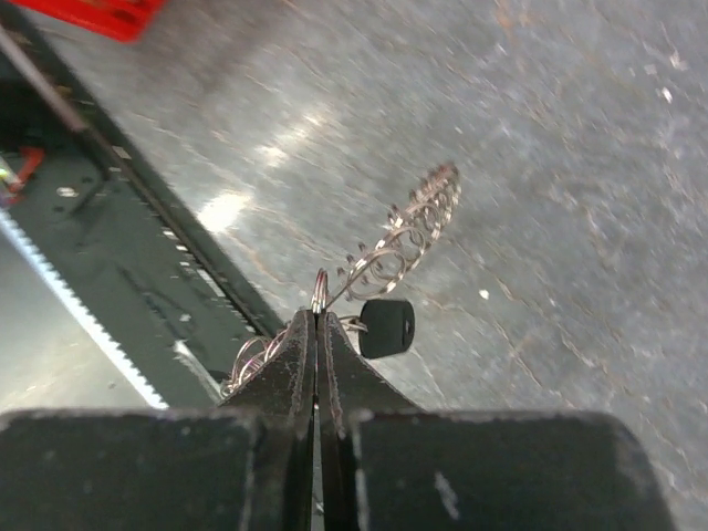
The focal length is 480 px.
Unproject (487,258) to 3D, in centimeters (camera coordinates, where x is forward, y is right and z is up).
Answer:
(40.4, 11.0, 0.6)

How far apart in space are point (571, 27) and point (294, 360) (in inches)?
15.27

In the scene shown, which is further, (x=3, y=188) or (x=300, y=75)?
(x=3, y=188)

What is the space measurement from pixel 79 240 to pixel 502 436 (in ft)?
1.565

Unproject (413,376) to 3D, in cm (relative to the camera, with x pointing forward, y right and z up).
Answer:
(42.1, 5.1, -9.7)

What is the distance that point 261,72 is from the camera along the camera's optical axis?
0.401 meters

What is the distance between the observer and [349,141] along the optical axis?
0.401 meters

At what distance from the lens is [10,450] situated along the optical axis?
0.101 ft

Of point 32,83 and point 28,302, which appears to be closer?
point 32,83

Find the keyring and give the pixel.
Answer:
[406, 230]

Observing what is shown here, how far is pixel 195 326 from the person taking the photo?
0.429 metres

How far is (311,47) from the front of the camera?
39.5cm

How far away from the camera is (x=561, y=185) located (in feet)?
1.286

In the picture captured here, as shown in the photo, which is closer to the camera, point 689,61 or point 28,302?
point 689,61

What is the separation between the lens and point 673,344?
1.312 feet

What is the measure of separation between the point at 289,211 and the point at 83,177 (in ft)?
0.630

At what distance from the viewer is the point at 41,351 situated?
447mm

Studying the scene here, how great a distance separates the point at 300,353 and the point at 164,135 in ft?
1.214
